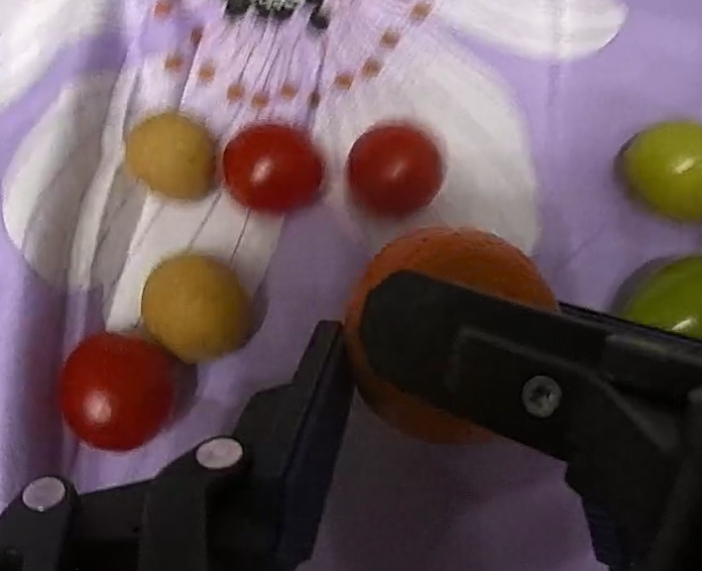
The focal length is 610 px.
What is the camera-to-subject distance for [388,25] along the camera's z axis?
0.179 metres

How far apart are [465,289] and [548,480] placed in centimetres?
9.0

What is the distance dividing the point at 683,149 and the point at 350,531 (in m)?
0.149

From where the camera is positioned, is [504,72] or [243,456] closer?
[243,456]

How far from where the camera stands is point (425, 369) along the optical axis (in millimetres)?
86

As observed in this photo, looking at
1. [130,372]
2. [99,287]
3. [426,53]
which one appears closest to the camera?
[130,372]

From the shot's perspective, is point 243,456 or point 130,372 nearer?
point 243,456

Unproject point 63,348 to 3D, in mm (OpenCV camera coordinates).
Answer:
(-70, 17, 137)

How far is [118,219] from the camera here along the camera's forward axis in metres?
0.160

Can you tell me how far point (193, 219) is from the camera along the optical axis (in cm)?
16.9

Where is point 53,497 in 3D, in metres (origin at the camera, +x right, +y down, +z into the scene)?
(-0.043, 0.031, 0.075)

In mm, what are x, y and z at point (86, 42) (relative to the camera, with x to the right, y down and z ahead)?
(-80, -66, 155)

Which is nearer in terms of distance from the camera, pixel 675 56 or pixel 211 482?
pixel 211 482

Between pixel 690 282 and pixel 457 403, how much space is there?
0.346ft

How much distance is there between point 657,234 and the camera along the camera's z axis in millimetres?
184

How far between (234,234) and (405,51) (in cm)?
7.8

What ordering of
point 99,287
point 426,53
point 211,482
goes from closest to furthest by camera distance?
point 211,482
point 99,287
point 426,53

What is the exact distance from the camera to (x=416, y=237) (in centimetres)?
11.5

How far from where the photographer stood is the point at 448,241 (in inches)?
4.42

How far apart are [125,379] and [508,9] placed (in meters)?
0.160

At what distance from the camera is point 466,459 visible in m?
0.152

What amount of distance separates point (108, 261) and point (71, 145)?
0.032m

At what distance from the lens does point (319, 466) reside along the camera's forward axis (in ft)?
0.302
